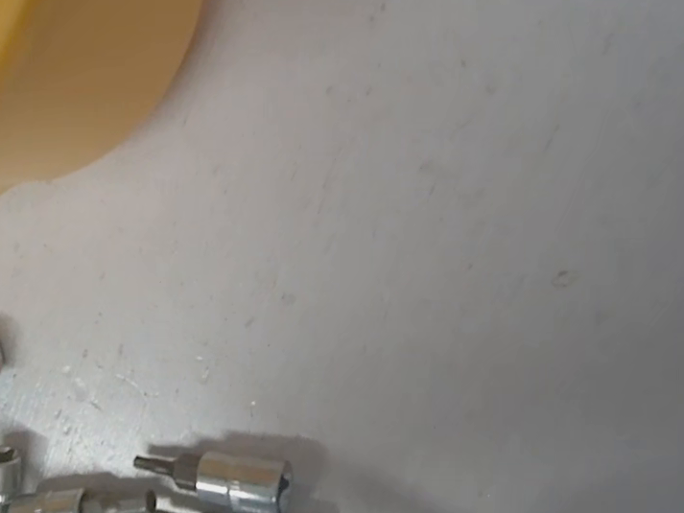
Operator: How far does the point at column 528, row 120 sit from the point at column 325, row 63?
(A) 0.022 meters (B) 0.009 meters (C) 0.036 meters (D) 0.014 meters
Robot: (C)
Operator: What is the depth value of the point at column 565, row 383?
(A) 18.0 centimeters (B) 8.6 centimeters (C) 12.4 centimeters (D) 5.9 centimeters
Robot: (C)
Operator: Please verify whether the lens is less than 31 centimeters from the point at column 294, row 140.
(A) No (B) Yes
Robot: (B)
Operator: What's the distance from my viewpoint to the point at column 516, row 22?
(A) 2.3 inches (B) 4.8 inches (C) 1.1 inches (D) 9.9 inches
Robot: (B)
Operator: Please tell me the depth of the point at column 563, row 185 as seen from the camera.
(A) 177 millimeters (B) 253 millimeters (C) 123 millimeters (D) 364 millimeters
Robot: (C)
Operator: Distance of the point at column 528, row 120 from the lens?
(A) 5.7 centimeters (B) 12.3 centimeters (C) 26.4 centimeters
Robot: (B)
